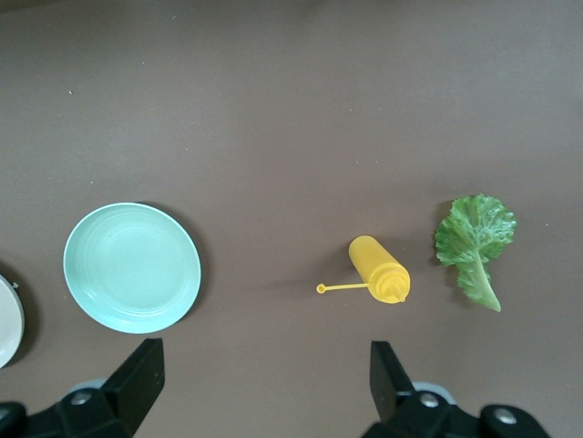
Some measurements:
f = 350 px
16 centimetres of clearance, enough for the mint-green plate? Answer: no
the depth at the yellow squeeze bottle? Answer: I'd estimate 38.7 centimetres.
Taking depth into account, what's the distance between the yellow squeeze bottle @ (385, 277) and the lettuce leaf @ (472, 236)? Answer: Around 20.3 centimetres, point to point.
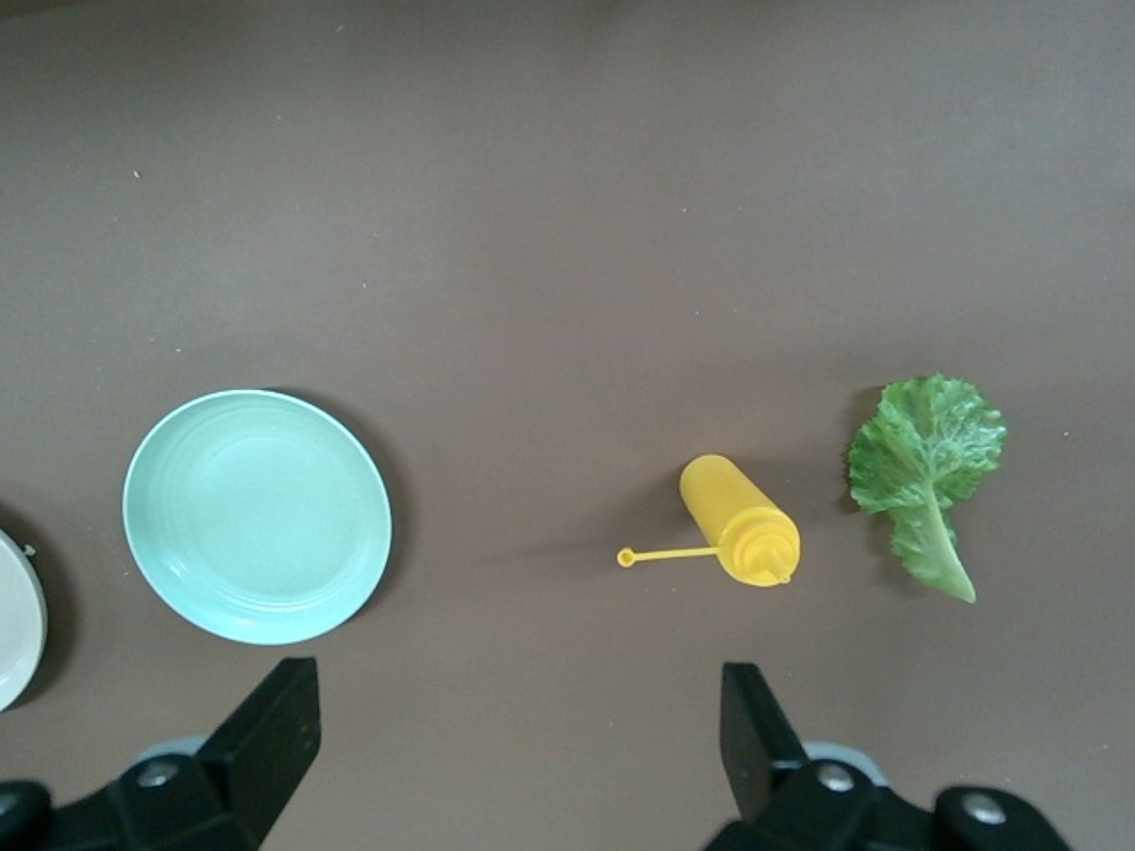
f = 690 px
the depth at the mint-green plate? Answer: I'd estimate 52.5 centimetres.
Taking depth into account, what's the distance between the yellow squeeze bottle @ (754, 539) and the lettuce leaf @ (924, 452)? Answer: Around 20.6 centimetres, point to point.
